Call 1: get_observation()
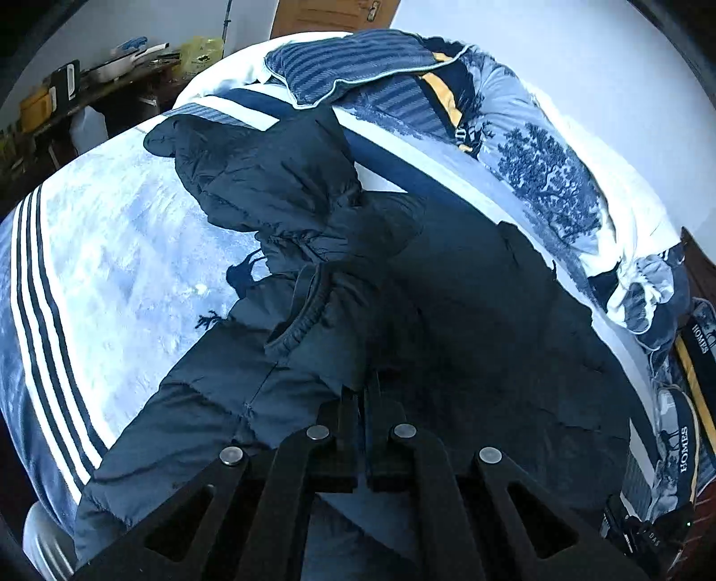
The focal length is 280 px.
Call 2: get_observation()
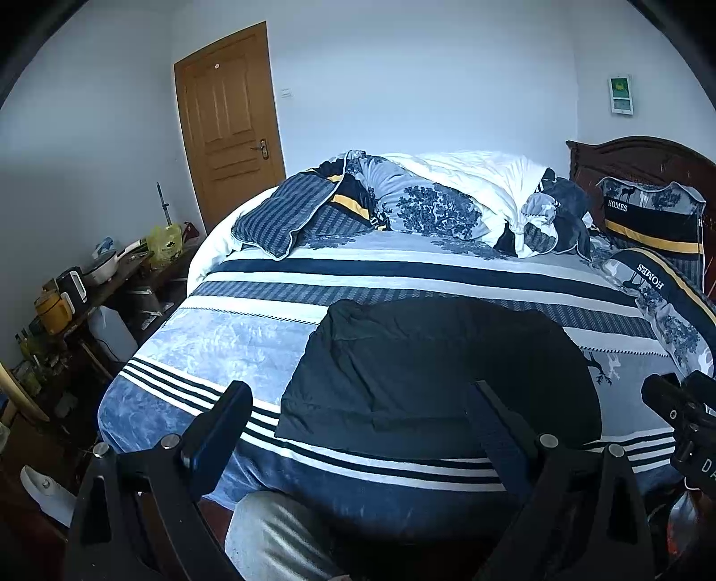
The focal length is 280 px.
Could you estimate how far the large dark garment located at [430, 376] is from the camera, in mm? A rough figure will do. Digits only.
383
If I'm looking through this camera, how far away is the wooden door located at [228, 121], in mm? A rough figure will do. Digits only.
1749
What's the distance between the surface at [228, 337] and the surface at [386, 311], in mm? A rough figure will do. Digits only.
400
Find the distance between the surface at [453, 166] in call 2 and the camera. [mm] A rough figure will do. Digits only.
1005
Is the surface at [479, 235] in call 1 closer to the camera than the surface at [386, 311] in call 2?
Yes.
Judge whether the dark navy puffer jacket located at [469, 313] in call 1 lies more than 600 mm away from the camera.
No.
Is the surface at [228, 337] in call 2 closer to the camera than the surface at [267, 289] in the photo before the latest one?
No.
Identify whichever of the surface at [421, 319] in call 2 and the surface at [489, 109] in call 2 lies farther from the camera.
surface at [489, 109] in call 2
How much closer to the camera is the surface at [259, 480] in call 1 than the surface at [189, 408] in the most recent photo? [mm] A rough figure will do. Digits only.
390
